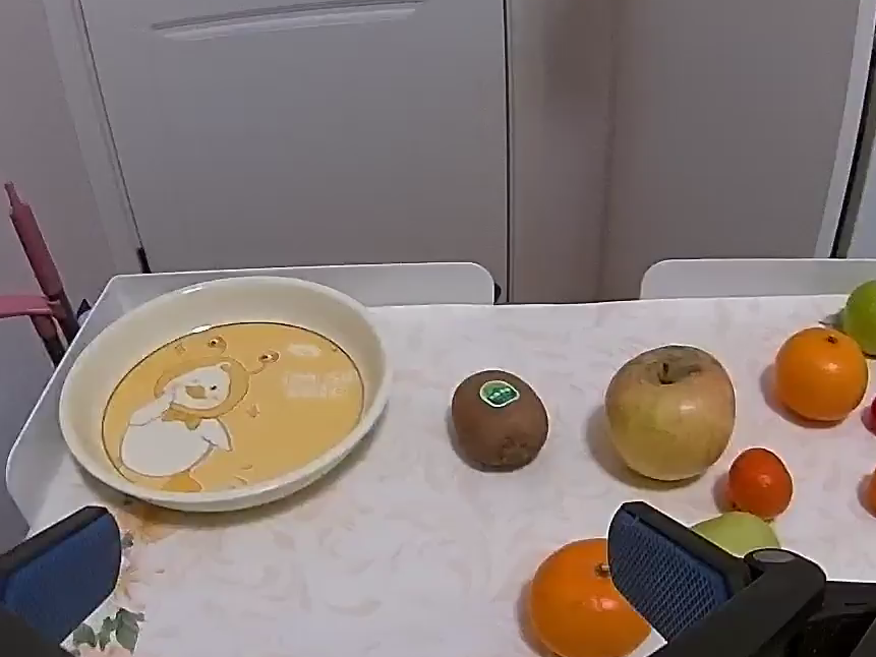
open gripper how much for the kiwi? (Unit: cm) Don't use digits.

five centimetres

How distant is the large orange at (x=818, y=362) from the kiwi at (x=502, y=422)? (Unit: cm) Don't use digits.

twenty centimetres

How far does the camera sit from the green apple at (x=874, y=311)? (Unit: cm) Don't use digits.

forty-three centimetres

